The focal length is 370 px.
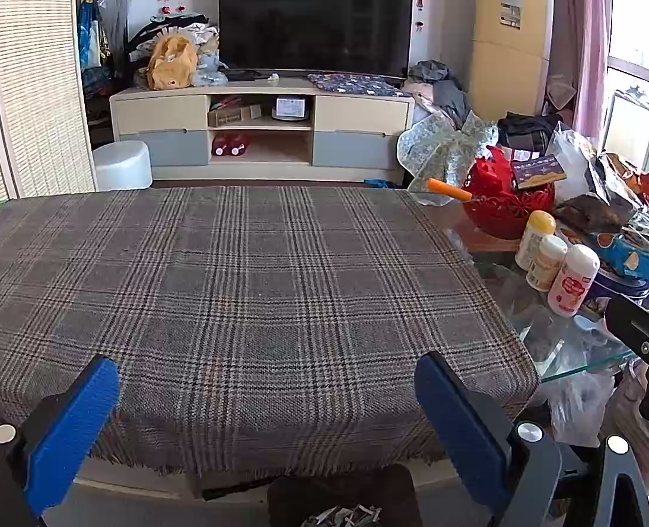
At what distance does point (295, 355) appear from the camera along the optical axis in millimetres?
395

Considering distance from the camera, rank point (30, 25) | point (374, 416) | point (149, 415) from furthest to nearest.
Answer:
point (30, 25) → point (374, 416) → point (149, 415)

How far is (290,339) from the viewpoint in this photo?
413mm

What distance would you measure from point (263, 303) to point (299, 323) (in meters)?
0.06

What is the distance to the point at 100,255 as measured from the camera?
0.50m

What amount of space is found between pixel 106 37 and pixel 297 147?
4.295 ft

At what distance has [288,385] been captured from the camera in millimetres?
362

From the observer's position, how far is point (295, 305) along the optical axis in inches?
18.22

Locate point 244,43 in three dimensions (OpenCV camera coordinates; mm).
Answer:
(-397, -1196, 1699)

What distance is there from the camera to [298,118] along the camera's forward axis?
65.22 inches

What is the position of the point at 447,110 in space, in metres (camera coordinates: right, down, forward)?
(0.692, -0.817, 1.804)

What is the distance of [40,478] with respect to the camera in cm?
5.2

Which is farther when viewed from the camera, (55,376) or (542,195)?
(542,195)

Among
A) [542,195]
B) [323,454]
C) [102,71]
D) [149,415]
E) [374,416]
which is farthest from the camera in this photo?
[102,71]

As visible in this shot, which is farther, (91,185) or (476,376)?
(91,185)

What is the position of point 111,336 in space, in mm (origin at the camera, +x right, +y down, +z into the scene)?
(-250, 89, 376)

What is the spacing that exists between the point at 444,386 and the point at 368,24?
6.971 ft

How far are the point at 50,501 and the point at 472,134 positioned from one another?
1985mm

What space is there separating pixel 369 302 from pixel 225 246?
0.24 meters

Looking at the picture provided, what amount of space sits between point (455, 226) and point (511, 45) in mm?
1591

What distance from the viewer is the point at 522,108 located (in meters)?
1.69

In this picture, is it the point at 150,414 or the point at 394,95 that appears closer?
the point at 150,414

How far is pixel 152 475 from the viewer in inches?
20.39
